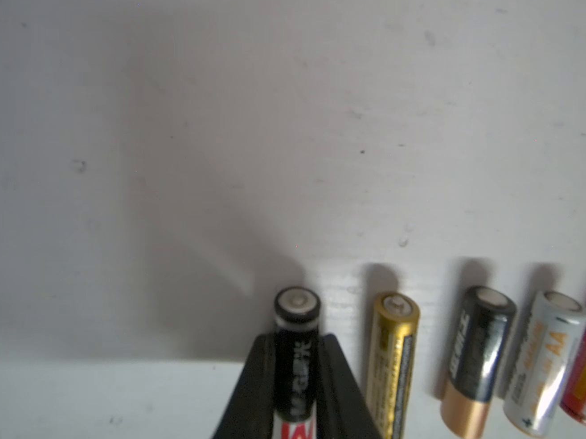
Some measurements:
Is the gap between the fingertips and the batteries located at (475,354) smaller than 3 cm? no
